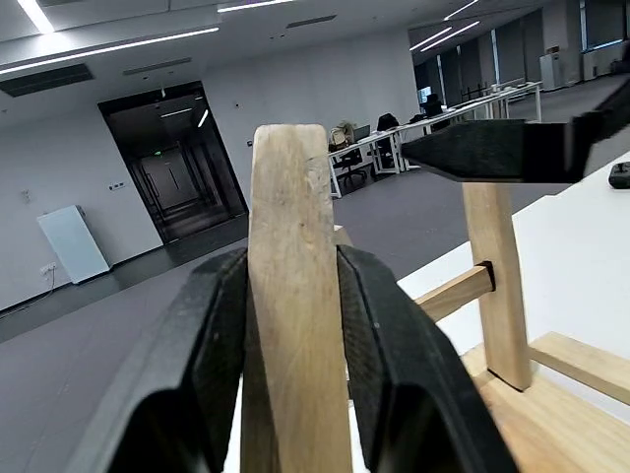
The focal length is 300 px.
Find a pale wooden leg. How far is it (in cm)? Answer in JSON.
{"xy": [291, 260], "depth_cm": 8.7}
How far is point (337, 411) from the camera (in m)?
0.08
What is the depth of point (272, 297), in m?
0.08
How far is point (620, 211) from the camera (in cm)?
48.1
